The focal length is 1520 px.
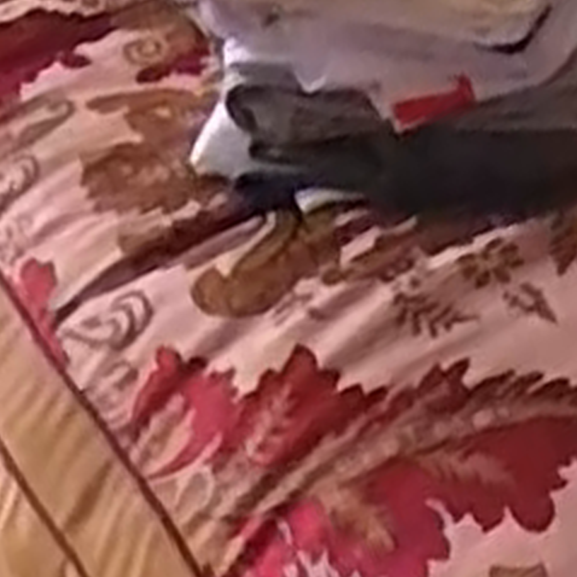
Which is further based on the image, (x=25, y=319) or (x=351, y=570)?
(x=25, y=319)

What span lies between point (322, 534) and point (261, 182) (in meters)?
0.21

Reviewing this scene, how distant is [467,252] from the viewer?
0.62 m

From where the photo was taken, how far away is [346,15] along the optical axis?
63.6 cm

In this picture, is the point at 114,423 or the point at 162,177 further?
the point at 162,177

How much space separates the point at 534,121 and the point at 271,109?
0.384ft

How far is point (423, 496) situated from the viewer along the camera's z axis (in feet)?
1.73

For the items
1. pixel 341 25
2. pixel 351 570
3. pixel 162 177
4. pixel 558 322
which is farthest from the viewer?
pixel 162 177

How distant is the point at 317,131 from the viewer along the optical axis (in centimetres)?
67.1

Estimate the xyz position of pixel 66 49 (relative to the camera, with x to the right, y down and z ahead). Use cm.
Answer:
(-12.1, -13.1, 83.8)

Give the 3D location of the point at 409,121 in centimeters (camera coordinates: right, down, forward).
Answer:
(5.2, -7.2, 65.6)

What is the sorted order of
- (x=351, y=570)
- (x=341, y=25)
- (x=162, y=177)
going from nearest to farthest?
(x=351, y=570) → (x=341, y=25) → (x=162, y=177)

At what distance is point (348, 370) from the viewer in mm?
581

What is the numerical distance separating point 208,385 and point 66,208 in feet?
0.52

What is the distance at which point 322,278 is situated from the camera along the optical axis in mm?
628

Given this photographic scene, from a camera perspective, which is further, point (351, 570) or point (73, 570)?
point (73, 570)

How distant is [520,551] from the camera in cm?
49.8

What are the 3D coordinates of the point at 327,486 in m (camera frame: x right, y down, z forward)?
(0.014, 0.070, 0.546)

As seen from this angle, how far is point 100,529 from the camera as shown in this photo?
1.974 ft

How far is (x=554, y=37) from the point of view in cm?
63.8

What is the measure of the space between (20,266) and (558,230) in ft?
0.82

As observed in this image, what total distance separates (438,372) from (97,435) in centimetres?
14.1

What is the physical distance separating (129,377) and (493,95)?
0.20 m
